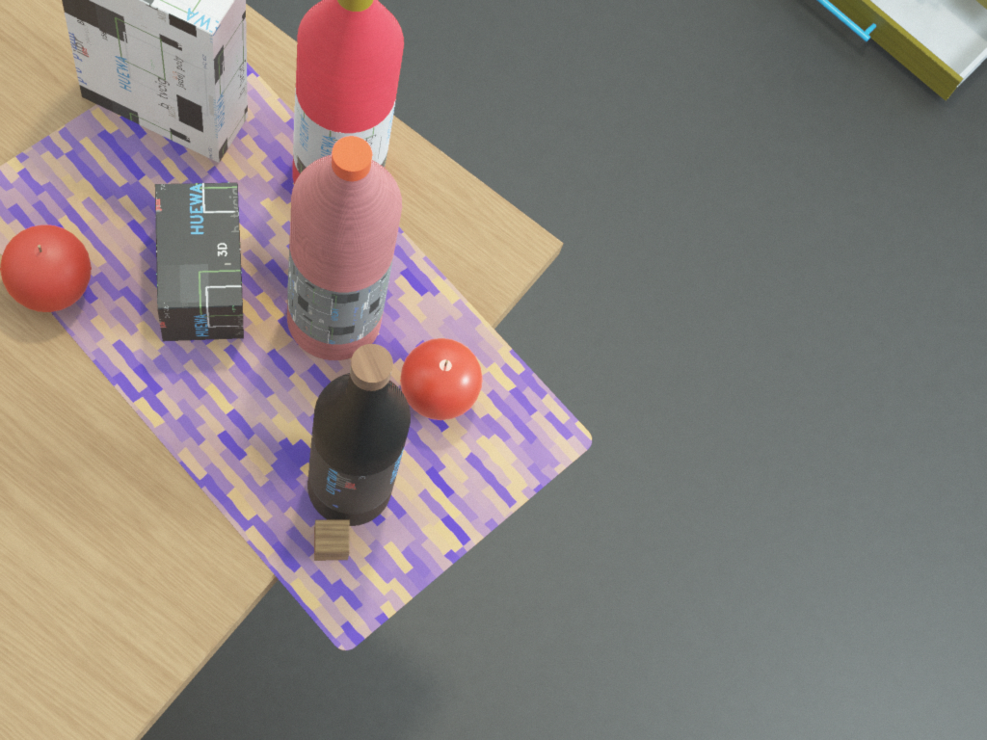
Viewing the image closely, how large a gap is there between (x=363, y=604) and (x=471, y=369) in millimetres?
227

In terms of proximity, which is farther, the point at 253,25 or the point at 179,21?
the point at 253,25

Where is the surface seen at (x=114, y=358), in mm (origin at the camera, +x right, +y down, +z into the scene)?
(-343, -10, 1383)

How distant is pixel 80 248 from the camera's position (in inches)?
53.45

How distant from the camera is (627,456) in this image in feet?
7.601

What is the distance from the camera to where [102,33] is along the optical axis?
1345mm

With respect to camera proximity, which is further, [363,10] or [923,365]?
[923,365]

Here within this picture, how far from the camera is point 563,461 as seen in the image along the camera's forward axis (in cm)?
140.8

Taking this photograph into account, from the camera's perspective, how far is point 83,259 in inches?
53.39

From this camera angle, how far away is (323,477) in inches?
49.54

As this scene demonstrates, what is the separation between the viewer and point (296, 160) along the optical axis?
1.423 metres

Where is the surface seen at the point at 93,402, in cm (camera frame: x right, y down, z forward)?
(-35.8, 2.9, 136.7)

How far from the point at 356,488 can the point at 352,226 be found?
219 millimetres

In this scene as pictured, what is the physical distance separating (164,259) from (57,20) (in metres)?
0.324

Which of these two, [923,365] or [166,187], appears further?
[923,365]

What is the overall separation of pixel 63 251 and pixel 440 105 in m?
1.232

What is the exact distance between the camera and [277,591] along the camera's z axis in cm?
216.8

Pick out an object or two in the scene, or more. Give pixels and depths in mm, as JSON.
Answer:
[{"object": "block", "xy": [332, 540], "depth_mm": 1321}]
